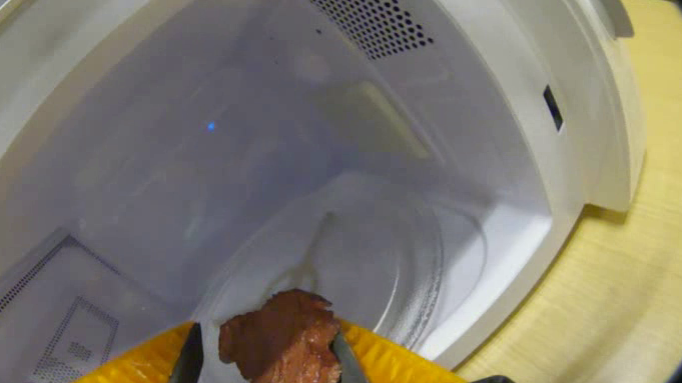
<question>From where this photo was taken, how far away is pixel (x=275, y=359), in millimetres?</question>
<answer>about 105 mm</answer>
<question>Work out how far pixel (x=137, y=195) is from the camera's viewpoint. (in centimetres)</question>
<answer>about 28.3 cm</answer>
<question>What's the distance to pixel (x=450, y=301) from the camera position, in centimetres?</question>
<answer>about 14.6 cm</answer>
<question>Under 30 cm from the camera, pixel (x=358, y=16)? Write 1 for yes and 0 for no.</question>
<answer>1</answer>
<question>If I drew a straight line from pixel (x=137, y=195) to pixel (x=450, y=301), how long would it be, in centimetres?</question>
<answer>about 30.5 cm</answer>
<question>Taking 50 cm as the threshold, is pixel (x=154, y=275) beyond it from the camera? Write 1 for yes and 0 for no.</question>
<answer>0</answer>
